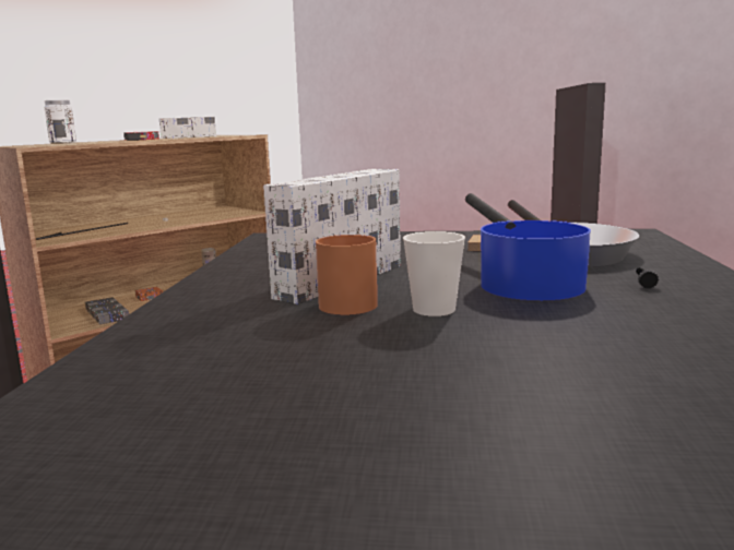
<question>Estimate the distance from the camera to the spot at (x=35, y=273). Give it in cm.</question>
<answer>177.3</answer>
<question>The pot located at (x=531, y=258) is how far from the camera? Give it in cm.</question>
<answer>94.9</answer>
<question>between the cup located at (x=434, y=271) and the spot at (x=705, y=505) which is further from camera</question>
<answer>cup located at (x=434, y=271)</answer>
<question>which is deeper the box located at (x=326, y=216) or the spot at (x=60, y=141)</question>
<answer>spot at (x=60, y=141)</answer>
<question>Along the viewing direction, how far away is the mug located at (x=346, y=274)? Give it in cm.</question>
<answer>90.7</answer>
<question>For this image, determine the depth of the spot at (x=340, y=266). Give it in cm.</question>
<answer>90.5</answer>
<question>distance camera the spot at (x=490, y=239)
Give it in cm.</question>
<answer>98.6</answer>
